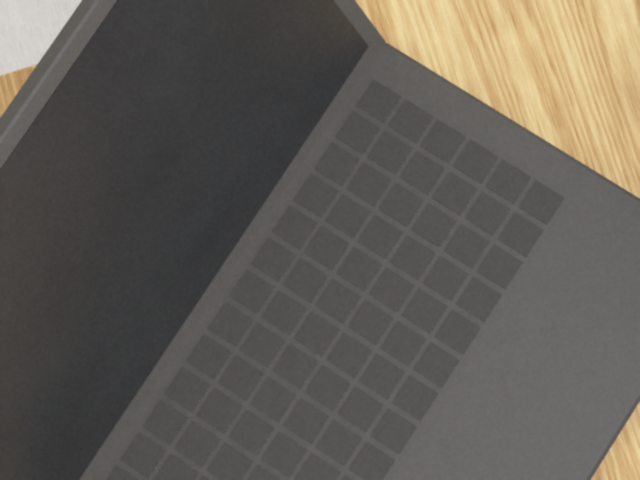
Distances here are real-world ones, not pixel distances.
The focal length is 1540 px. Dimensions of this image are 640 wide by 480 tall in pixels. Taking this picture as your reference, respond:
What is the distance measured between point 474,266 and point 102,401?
19.0 centimetres

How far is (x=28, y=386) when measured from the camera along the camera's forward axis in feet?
2.220

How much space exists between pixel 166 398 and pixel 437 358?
133mm

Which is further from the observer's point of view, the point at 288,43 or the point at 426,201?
the point at 426,201

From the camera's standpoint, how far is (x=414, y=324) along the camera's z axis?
74.8 centimetres

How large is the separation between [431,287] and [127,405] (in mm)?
158

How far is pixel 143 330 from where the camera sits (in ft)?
2.373

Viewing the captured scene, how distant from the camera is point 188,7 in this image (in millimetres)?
648

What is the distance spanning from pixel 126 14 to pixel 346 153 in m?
0.175

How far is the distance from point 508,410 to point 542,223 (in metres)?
0.093

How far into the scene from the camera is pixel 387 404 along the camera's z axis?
0.743m

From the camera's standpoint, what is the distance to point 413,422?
74.1 cm

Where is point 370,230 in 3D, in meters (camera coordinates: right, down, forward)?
(0.025, -0.005, 0.756)

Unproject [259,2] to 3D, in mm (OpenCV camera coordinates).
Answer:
(-27, -105, 682)

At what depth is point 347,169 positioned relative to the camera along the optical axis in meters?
0.761

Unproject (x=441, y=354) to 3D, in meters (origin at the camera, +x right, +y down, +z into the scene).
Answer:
(0.059, 0.055, 0.744)

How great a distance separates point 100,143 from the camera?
643 mm

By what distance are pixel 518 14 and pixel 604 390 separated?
19.5 centimetres

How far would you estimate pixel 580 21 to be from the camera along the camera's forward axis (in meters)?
0.780

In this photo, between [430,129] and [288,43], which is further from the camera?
[430,129]
